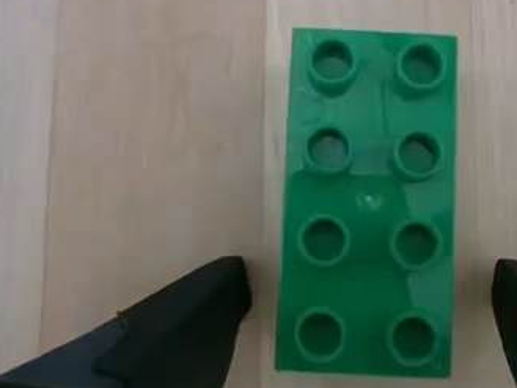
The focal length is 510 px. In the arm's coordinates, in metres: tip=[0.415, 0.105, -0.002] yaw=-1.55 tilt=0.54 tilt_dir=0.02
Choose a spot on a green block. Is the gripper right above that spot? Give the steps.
Green block: at (363, 203)
Going straight down, the gripper lands at: (369, 280)
Offset right in the picture ≈ -0.003 m
Offset up in the picture ≈ 0.014 m
Picture right, in the arm's axes = (cos(yaw), sin(yaw)) = (cos(-1.55), sin(-1.55)) = (0.021, -1.000)
Picture up, in the arm's axes = (-sin(yaw), cos(yaw)) = (1.000, 0.021)
Move = offset right × picture right + offset up × picture up = -0.003 × (0.021, -1.000) + 0.014 × (1.000, 0.021) = (0.014, 0.003) m
New position = tip + move = (0.415, 0.105) + (0.014, 0.003) = (0.429, 0.108) m
Length of the move = √(0.014² + 0.003²) = 0.014 m
Lined up (within 0.02 m)? 0.014 < 0.02, so yes
